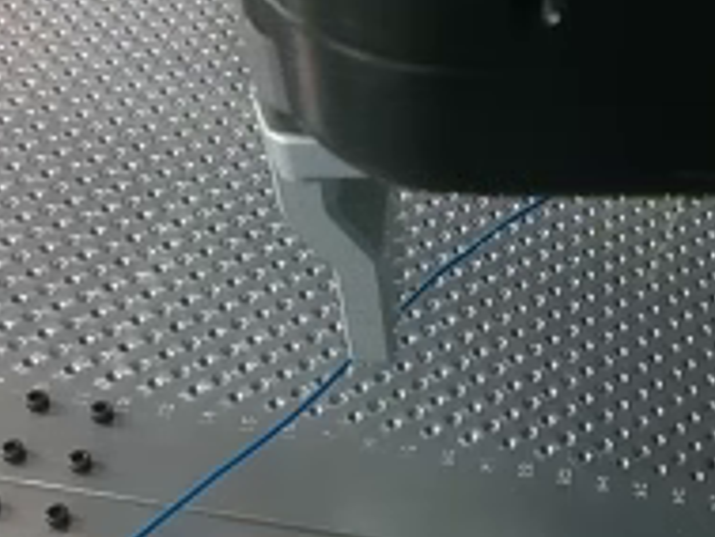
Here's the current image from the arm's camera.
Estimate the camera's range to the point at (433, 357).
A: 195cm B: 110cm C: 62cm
C
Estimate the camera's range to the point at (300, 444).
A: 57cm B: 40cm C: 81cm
A
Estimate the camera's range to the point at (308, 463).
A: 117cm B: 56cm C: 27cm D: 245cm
B
